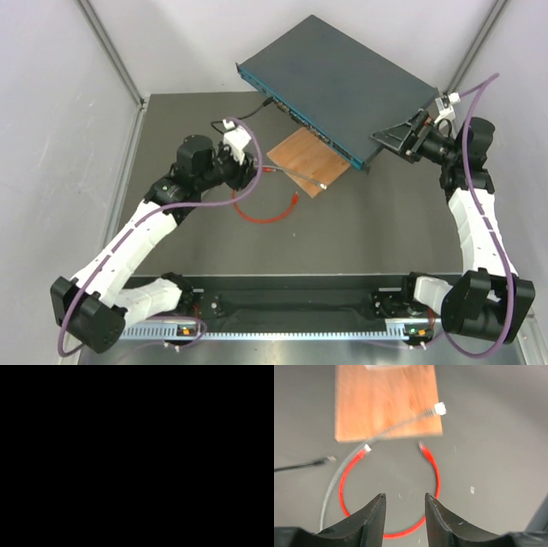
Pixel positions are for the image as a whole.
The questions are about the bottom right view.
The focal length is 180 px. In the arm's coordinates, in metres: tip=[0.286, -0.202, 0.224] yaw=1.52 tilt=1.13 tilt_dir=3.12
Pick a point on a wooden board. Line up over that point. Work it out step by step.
Wooden board: pixel (387, 402)
Spot straight below the gripper: (412, 512)
Gap right in the picture ~ -0.051 m
Gap up in the picture ~ 0.231 m
Picture right, in the arm's axes = (cos(yaw), sin(yaw)) = (cos(1.52), sin(1.52)) = (0.051, 0.999)
Picture up, in the arm's axes = (-sin(yaw), cos(yaw)) = (-0.999, 0.051)
Move = gap right * picture right + gap up * picture up = -0.051 * (0.051, 0.999) + 0.231 * (-0.999, 0.051) = (-0.233, -0.039) m
New position = tip + move = (0.286, -0.202) + (-0.233, -0.039) = (0.053, -0.241) m
Distance to move = sqrt((-0.233)**2 + (-0.039)**2) = 0.236 m
Lined up before the move (within 0.02 m)? 0.236 >= 0.02, so no
